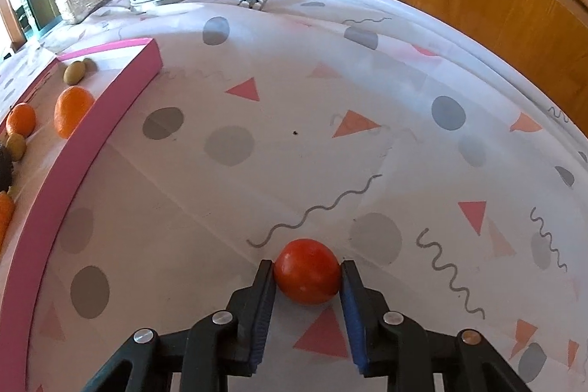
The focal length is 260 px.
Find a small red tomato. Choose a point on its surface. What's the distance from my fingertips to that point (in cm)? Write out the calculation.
Where the fingertips would meet: pixel (308, 270), depth ≈ 12.9 cm
Small red tomato: pixel (306, 268), depth ≈ 10.4 cm
Ahead = object depth - fingertip depth = 10.4 - 12.9 = -2.5 cm
Right of the fingertips ≈ -0.1 cm
Down from the fingertips ≈ -0.8 cm
Total distance = √(ahead² + right² + down²) = √((-2.5)² + (-0.1)² + (-0.8)²) = 2.6 cm
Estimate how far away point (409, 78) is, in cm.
19.1
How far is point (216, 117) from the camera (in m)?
0.167
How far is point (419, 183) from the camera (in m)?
0.161
